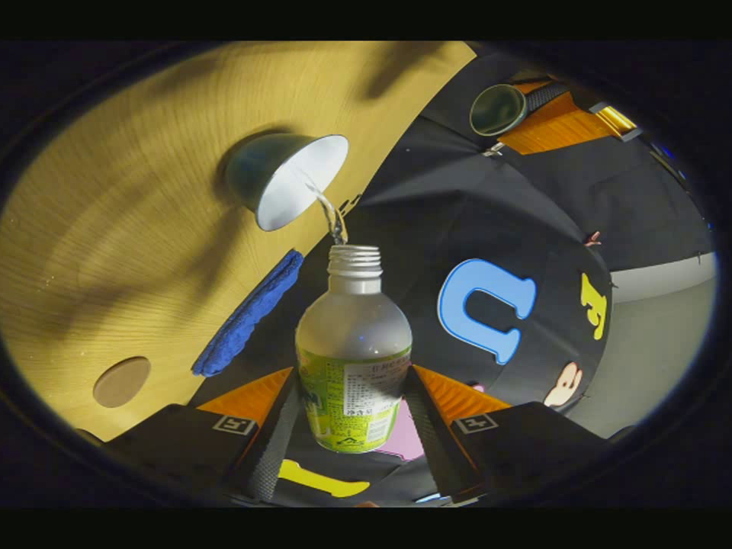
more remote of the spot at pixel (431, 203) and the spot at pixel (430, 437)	The spot at pixel (431, 203)
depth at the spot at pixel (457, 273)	58.9 centimeters
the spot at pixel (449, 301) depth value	56.3 centimeters
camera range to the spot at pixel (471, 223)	59.1 centimeters
